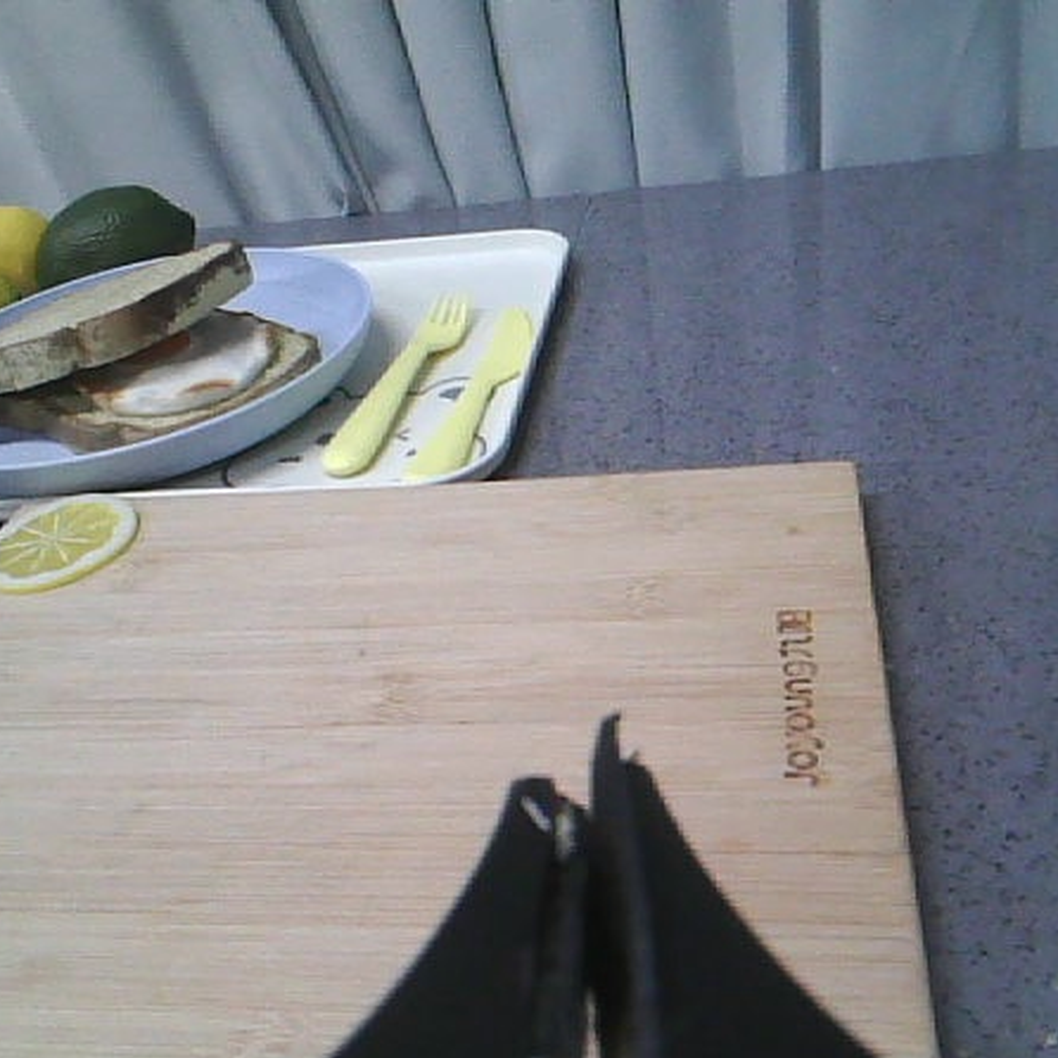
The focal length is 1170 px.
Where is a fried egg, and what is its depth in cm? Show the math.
Location: (207, 361)
Edge pixels: (104, 407), (271, 332)
Apparent size = √((271 - 104)² + (407 - 332)²) = 183 px
Physical size ≈ 8.2 cm
Depth = focal length × physical size / apparent size = 1170 × 8.2 / 183 = 52.4 cm
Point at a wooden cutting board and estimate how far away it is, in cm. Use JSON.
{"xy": [155, 812], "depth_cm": 32.7}
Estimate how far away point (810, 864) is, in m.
0.281
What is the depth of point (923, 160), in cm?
71.1
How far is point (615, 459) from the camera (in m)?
0.477
